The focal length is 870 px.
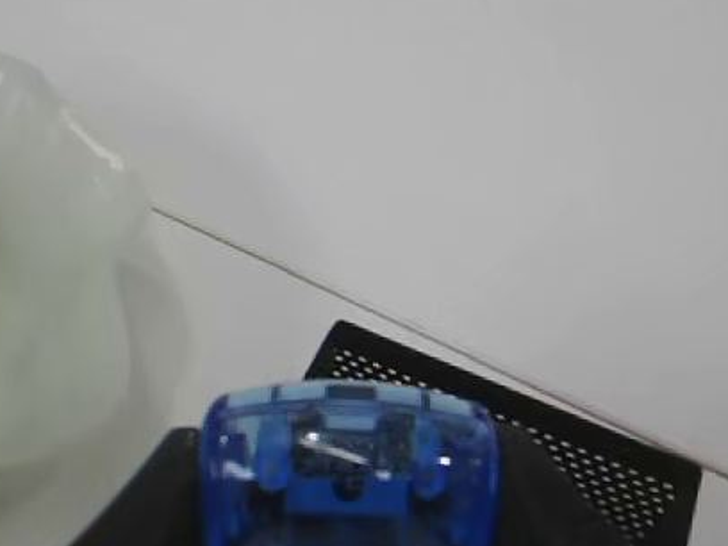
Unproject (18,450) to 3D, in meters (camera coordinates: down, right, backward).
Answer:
(0.049, -0.096, -0.244)

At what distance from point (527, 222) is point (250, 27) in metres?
0.17

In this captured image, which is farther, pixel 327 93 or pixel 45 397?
pixel 327 93

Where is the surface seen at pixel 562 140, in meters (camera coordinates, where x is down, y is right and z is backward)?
(-0.057, 0.085, -0.378)

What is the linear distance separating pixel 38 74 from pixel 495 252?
17.5 centimetres

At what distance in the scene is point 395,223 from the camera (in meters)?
0.34

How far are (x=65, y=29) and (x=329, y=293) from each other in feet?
0.62

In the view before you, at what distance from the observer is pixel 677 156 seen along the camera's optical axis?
0.38m

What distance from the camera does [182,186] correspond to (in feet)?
1.12

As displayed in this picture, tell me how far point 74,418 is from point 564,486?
0.17m

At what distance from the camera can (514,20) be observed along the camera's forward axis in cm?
43.1

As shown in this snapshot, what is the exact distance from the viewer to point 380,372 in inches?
6.69

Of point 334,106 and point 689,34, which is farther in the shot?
point 689,34

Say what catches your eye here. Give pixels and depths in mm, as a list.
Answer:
- blue translucent pencil sharpener (348,525): 107 mm

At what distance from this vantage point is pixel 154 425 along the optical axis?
274 mm

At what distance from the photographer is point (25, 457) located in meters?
0.24

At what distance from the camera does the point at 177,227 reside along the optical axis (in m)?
0.33

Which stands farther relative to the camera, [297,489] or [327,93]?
[327,93]
